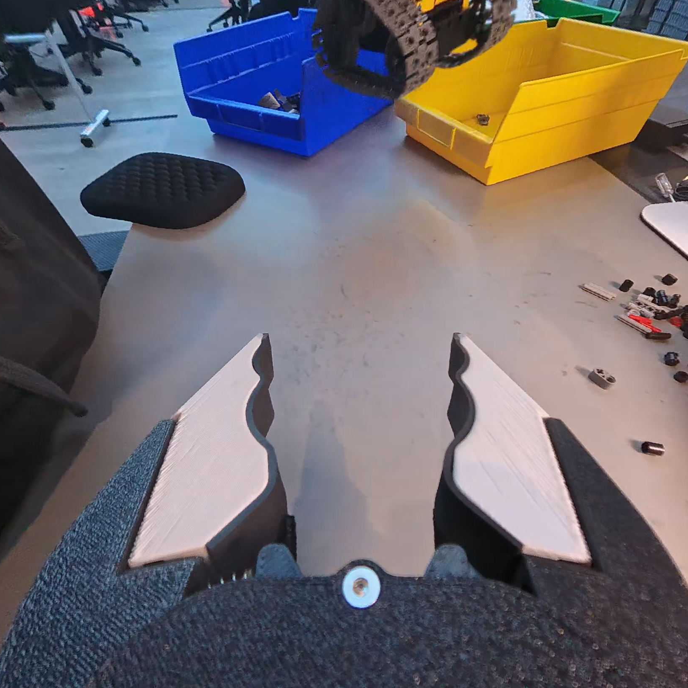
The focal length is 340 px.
true distance the spot at pixel x=507, y=248 to the blue bin at pixel x=245, y=77 - 0.52 meters
the spot at pixel x=162, y=561 depth from viewpoint - 0.06 meters
less depth (the spot at pixel x=507, y=248 vs the blue bin at pixel x=245, y=77) - the spot at pixel x=507, y=248
straight-line distance the spot at pixel x=19, y=381 to the table at pixel x=376, y=269 - 0.26 meters
Euclidean the spot at pixel x=618, y=171–the spot at pixel x=436, y=240 - 0.29 meters
Distance (the spot at pixel x=283, y=426, the spot at pixel x=543, y=529) - 0.18 meters
